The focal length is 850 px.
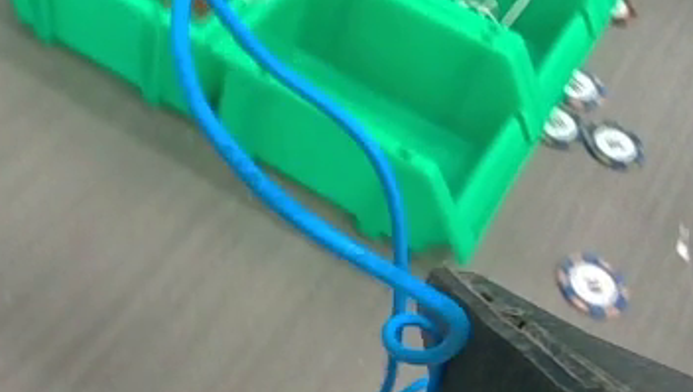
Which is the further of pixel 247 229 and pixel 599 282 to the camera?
pixel 599 282

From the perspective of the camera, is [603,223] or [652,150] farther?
[652,150]

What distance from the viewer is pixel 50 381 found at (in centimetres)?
41.5

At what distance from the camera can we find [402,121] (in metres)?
0.58

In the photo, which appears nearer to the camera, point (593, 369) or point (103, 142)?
point (593, 369)

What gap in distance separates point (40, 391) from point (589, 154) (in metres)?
0.39

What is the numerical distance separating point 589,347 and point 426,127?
1.545 ft

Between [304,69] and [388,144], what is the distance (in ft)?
0.50

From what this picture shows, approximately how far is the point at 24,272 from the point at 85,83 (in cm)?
14.6

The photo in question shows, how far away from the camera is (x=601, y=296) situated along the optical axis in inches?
20.79

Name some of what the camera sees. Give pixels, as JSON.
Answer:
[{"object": "thin blue cable", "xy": [268, 83]}]

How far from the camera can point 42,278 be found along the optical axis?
1.467 ft

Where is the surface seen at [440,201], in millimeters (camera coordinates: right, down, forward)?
(47, 3, 463)

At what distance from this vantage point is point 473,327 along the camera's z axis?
0.13m

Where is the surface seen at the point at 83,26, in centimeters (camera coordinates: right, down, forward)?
(-16.7, -10.7, 51.9)

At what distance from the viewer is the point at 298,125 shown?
19.05 inches

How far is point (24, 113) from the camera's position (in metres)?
0.51

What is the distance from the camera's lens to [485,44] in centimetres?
52.1
